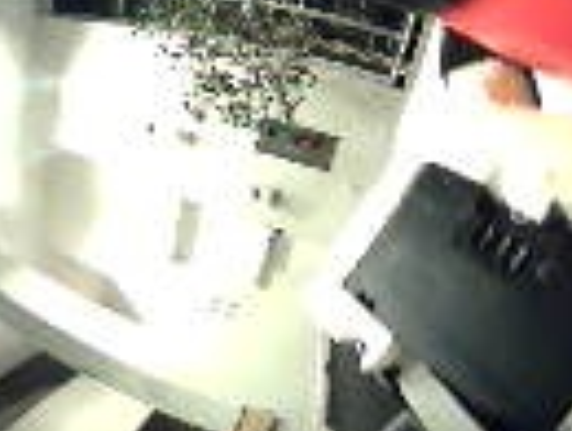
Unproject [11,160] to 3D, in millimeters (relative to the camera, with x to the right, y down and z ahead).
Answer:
(-3241, -576, 3126)

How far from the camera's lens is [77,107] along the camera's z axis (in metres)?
3.148

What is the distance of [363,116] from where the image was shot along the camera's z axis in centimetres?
296.3

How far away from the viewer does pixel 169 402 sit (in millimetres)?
2848

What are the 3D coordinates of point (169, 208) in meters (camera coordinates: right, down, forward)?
(-1.274, -0.057, 3.527)

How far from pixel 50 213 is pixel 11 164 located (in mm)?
847

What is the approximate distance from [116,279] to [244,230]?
1823 mm

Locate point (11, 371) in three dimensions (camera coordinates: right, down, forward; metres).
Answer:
(-3.916, 2.439, 3.679)

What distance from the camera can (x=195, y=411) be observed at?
111.31 inches

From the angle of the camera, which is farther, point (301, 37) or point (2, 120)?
point (2, 120)

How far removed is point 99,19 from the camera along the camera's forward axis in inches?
112.47

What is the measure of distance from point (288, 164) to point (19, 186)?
3.319 metres

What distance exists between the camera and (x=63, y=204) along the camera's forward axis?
368.6 cm

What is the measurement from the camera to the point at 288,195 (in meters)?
3.232

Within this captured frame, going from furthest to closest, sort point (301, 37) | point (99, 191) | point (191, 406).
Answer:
point (99, 191) → point (191, 406) → point (301, 37)

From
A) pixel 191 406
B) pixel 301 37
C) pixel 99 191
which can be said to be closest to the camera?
pixel 301 37

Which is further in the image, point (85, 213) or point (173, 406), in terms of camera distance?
point (85, 213)

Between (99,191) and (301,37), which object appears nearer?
(301,37)

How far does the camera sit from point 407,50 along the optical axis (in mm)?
2799

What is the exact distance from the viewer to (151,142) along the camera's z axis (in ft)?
10.473

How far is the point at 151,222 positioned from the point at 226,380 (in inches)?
73.80

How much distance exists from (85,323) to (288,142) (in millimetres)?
2722

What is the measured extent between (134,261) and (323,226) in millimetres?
2278
